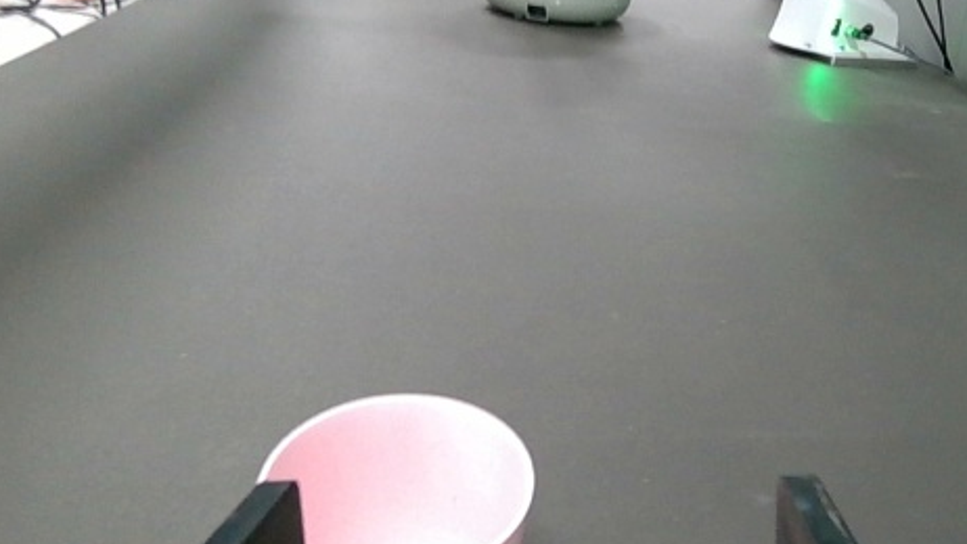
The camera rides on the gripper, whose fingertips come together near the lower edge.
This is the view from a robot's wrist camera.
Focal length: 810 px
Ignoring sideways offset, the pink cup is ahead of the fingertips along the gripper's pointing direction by 9.1 centimetres.
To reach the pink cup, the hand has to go left.
